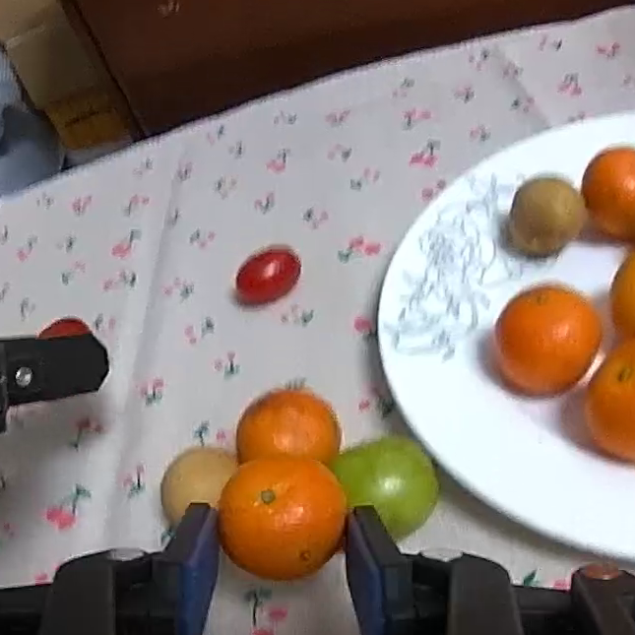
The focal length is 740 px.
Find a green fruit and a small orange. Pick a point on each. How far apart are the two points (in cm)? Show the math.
Green fruit: at (388, 472), depth ≈ 19.0 cm
Small orange: at (285, 507), depth ≈ 14.0 cm
Offset across the image ≈ 2.8 cm
Depth offset = 19.0 - 14.0 = 5.0 cm
Total distance = sqrt(offset across the image^2 + depth offset^2) = sqrt(2.8^2 + 5.0^2) = 5.7 cm
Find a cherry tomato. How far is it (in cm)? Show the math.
Pixel: (268, 277)
Opposite edges: (237, 291), (298, 260)
Size in pixels = sqrt((298 - 237)^2 + (291 - 260)^2) = 68 px
True size ≈ 2.7 cm
Distance = focal length * true size / size in pixels = 740 * 2.7 / 68 = 29.4 cm
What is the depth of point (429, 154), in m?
0.328
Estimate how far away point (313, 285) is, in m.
0.291
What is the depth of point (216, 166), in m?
0.383
